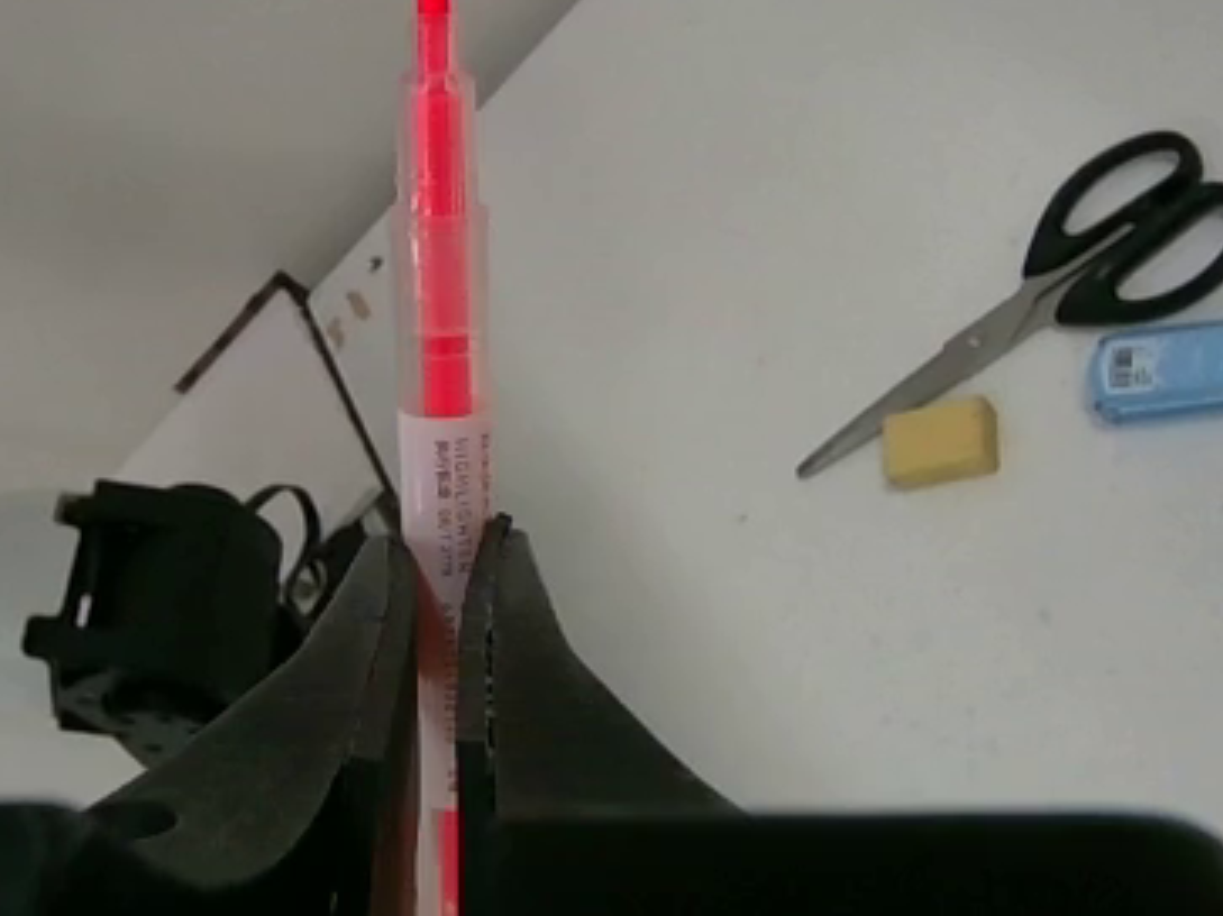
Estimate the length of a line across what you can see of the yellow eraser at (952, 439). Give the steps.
Real span ≈ 3.3 cm
Endpoints: (884, 453), (993, 432)
Span in the image = √((993 - 884)² + (453 - 432)²) = 111 px
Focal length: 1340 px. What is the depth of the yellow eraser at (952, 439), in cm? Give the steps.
Depth = focal length × real span / span in the image = 1340 × 3.3 / 111 = 39.8 cm
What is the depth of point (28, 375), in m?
0.724
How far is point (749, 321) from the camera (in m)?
0.493
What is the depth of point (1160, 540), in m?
0.353
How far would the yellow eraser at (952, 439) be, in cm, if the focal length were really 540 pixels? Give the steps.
Depth = focal length × real span / span in the image = 540 × 3.3 / 111 = 16.1 cm
